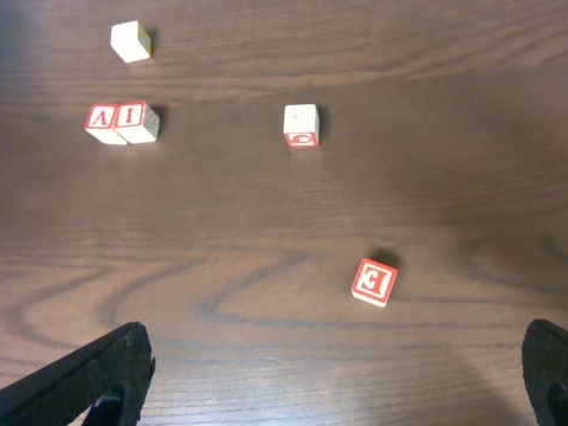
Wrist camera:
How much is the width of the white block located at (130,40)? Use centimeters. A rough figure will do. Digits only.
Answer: 4
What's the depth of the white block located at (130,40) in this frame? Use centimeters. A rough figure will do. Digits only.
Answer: 43
